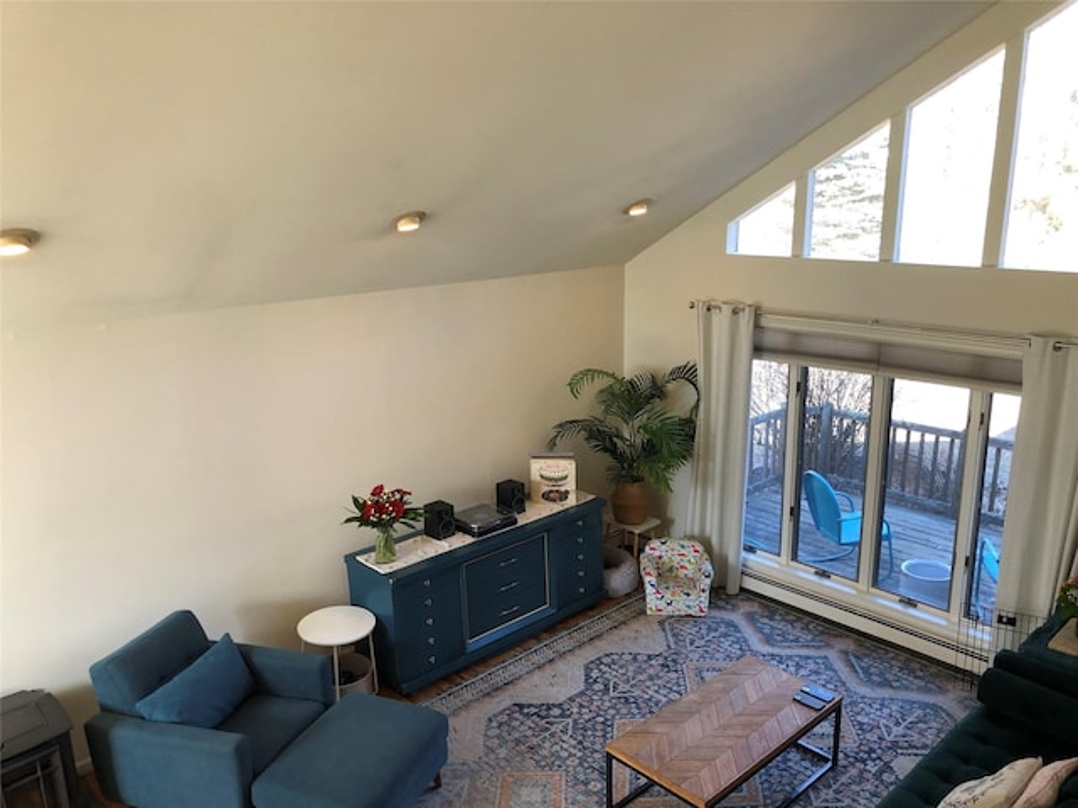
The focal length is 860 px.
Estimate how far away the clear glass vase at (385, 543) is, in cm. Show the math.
Opposite edges: (385, 527), (385, 564)
Real span ≈ 21.4 cm
Span in the image = 564 - 527 = 37 px
Distance = focal length * real span / span in the image = 860 * 21.4 / 37 = 497.4 cm
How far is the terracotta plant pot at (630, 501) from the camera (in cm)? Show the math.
Opposite edges: (630, 481), (630, 525)
Real span ≈ 31.9 cm
Span in the image = 525 - 481 = 44 px
Distance = focal length * real span / span in the image = 860 * 31.9 / 44 = 623.5 cm
